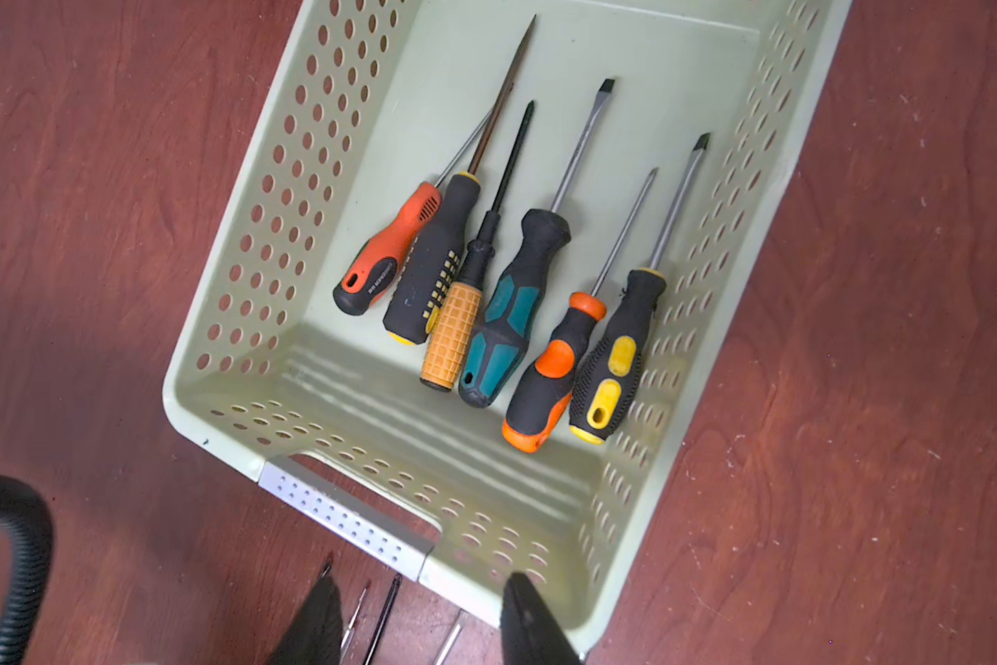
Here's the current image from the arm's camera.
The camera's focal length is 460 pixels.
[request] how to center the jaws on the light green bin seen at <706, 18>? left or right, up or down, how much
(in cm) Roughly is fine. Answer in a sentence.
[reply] To line the gripper up with the light green bin seen at <706, 18>, it should move 14 centimeters right and 12 centimeters up.
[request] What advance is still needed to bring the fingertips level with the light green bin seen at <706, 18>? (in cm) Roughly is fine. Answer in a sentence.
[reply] Along where the gripper points, the separation between its tips and the light green bin seen at <706, 18> is 23 centimeters.
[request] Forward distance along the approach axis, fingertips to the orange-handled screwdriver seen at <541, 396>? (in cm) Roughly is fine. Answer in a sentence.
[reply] Moving straight along its axis, the tool tip reaches the level of the orange-handled screwdriver seen at <541, 396> after 13 centimeters.
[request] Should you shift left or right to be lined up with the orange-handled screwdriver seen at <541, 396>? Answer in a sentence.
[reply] To grasp the orange-handled screwdriver seen at <541, 396>, the jaws have to slide right.
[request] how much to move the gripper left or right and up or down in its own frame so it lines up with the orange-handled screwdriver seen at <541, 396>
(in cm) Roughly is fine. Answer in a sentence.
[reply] To center the orange-handled screwdriver seen at <541, 396> on the tool axis, the gripper moves 5 centimeters right and 4 centimeters down.
